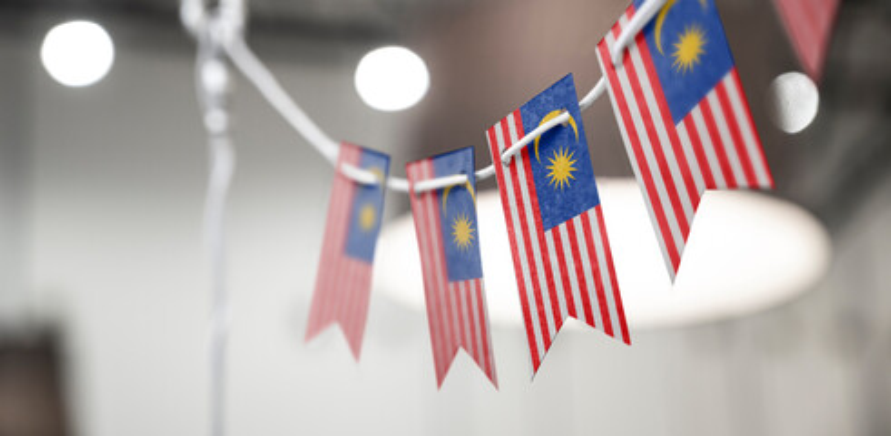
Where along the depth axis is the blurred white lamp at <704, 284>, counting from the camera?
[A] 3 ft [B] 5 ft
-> B
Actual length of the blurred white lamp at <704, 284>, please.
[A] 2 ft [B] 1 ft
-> A
